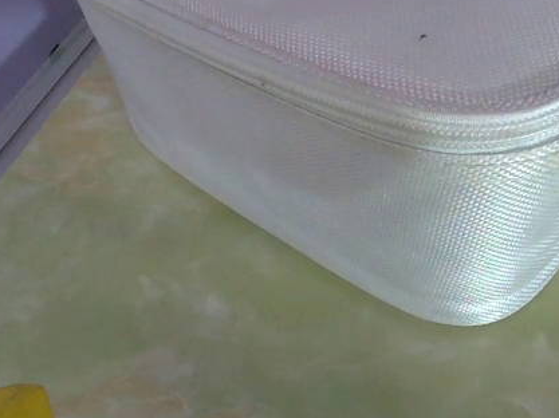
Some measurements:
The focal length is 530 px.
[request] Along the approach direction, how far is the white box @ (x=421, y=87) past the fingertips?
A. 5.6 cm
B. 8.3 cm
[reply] A
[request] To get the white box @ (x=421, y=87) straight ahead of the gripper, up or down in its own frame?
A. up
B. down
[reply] A
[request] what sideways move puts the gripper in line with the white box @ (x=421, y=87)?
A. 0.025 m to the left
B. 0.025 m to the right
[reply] B
